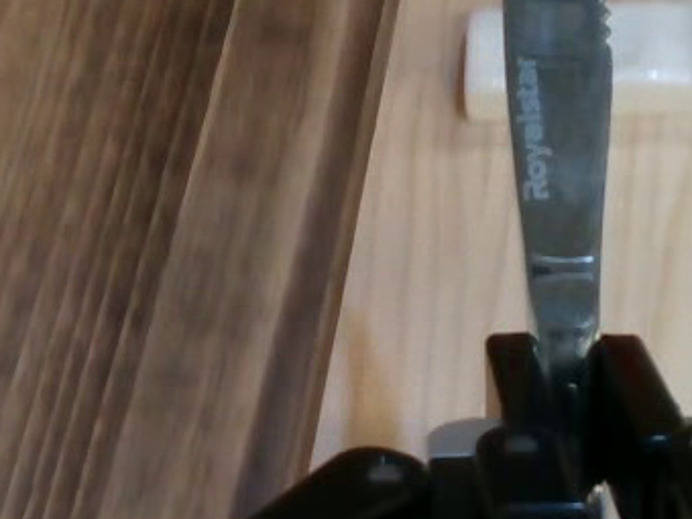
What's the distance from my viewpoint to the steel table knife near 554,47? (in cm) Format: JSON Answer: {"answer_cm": 16.7}
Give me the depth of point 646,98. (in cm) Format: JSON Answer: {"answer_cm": 46.5}
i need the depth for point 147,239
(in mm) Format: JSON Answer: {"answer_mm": 361}
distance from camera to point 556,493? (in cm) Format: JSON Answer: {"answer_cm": 12.5}
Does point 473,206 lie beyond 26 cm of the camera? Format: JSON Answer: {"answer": true}
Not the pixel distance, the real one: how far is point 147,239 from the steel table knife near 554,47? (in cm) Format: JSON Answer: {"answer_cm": 21.5}
